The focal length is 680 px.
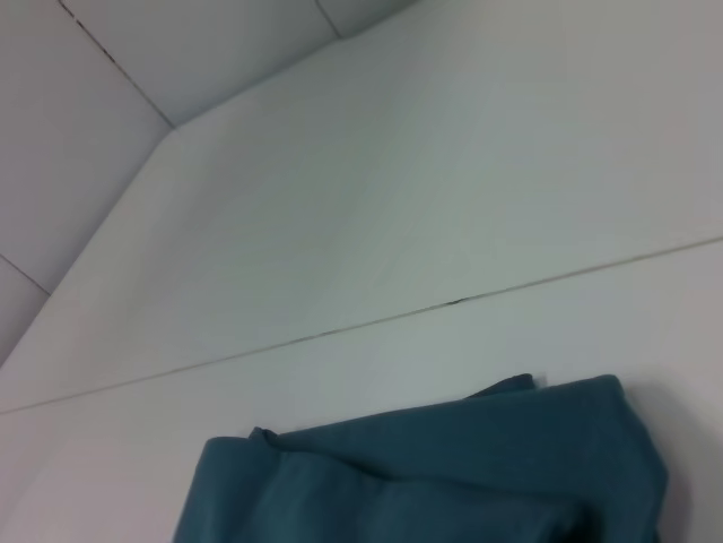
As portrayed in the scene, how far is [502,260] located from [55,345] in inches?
24.13

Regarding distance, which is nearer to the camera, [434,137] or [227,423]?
[227,423]

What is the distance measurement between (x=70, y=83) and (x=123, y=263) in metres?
0.367

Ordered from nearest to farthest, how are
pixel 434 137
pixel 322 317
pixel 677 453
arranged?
pixel 677 453 < pixel 322 317 < pixel 434 137

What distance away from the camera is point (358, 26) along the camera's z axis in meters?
0.979

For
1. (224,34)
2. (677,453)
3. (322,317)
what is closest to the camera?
(677,453)

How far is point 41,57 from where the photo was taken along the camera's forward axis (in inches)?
41.05

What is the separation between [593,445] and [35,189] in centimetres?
93.4

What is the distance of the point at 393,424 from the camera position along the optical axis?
0.402 m

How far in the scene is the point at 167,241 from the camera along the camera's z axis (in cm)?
85.3

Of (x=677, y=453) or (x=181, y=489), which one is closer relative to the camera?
(x=677, y=453)

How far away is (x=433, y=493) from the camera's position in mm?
351

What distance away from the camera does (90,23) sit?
3.583ft

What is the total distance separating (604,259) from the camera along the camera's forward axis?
0.401 m

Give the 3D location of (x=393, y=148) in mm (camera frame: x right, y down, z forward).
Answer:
(25, -122, 664)

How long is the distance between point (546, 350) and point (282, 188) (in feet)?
1.463

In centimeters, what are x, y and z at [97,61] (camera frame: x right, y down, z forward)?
(-43.8, -34.5, 112.1)

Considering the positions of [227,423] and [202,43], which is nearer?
[227,423]

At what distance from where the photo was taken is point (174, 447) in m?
0.532

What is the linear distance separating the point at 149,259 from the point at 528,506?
64.8cm

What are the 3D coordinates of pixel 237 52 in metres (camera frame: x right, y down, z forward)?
(-0.201, -0.343, 1.067)

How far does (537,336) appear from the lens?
1.277 feet

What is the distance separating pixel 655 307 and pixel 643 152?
0.135 metres
